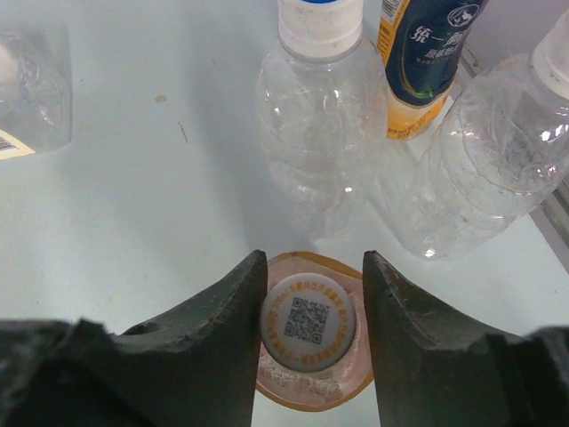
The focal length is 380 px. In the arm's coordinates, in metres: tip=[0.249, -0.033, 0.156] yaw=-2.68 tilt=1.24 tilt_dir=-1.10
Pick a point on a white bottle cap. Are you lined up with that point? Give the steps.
White bottle cap: at (308, 320)
Going straight down, the gripper lands at: (321, 307)
Offset right in the image ≈ 0.000 m
Offset up in the image ≈ -0.025 m
Image right, in the arm's axes = (cos(yaw), sin(yaw)) = (cos(-2.68), sin(-2.68)) = (-0.895, -0.445)
Image up, in the arm's axes = (-sin(yaw), cos(yaw)) = (0.445, -0.895)
Move = offset right × image right + offset up × image up = 0.000 × (-0.895, -0.445) + (-0.025) × (0.445, -0.895) = (-0.011, 0.022) m
New position = tip + move = (0.249, -0.033) + (-0.011, 0.022) = (0.238, -0.011) m
Distance to move = √((-0.011)² + 0.022²) = 0.025 m
Lined up (within 0.02 m)? 0.025 ≥ 0.02, so no
